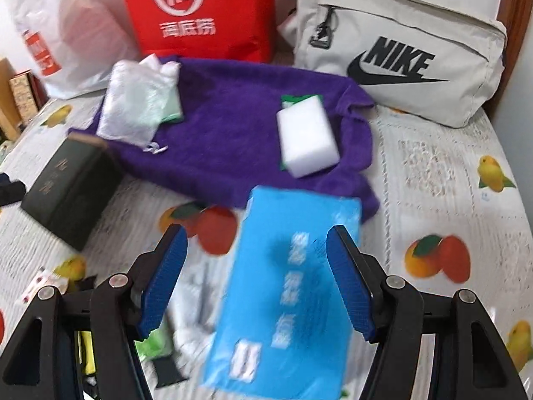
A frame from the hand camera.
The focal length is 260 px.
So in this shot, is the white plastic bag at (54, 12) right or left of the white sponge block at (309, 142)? Left.
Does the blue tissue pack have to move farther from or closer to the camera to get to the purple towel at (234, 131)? Farther.
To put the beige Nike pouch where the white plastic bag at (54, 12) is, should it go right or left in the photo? Left.
